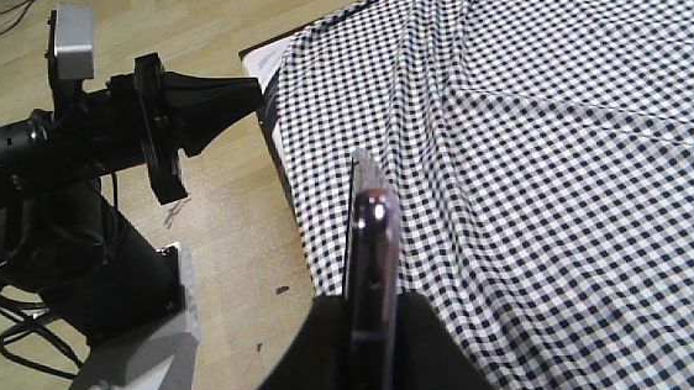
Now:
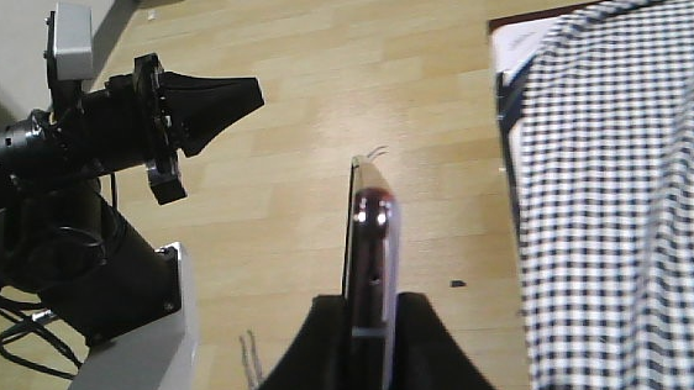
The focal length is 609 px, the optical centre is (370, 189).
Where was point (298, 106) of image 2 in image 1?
hidden
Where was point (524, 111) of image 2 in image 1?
[279, 113]
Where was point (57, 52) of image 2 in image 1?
moved
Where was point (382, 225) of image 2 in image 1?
moved
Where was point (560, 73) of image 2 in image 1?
[300, 77]
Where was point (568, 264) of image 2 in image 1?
[333, 217]
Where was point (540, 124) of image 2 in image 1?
[292, 119]
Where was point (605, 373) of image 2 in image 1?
hidden
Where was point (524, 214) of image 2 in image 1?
[294, 191]
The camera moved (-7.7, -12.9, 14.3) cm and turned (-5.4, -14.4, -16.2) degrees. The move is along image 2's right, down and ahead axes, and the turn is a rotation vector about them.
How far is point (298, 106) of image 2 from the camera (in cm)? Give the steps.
Same point in image 1: hidden, so can't triangulate
Depth ≈ 202.2 cm
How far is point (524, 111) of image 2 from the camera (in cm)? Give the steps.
Same point in image 1: (279, 113)
Lens distortion: small
Corrected for the turn = (279, 113) rotated by (5.4, 14.4, 16.2) degrees = (464, 53)
Disparity in x = 464 - 524 = -60 px
Pixels from centre = 464 - 370 = 94 px
Depth = (focal length × move right - pixels from centre × move ahead) / disparity = (609 × (-7.7) - 94 × 14.3) / (-60) = (-4689.3 - 1344.2) / (-60) = -6033.5 / (-60) = 100.6 cm
